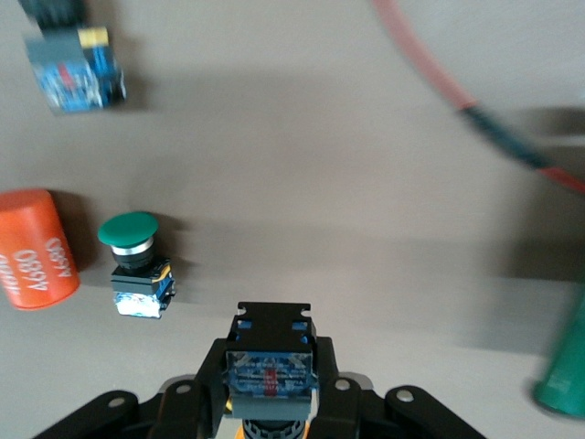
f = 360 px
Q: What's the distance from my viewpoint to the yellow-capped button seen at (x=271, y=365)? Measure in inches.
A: Approx. 5.2 inches.
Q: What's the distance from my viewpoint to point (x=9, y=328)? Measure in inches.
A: Approx. 13.5 inches.
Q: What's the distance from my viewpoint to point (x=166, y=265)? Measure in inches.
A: Approx. 10.7 inches.
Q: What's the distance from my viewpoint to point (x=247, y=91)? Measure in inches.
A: Approx. 8.4 inches.
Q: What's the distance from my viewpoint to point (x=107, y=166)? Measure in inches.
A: Approx. 9.8 inches.
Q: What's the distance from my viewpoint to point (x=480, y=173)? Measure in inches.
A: Approx. 8.6 inches.
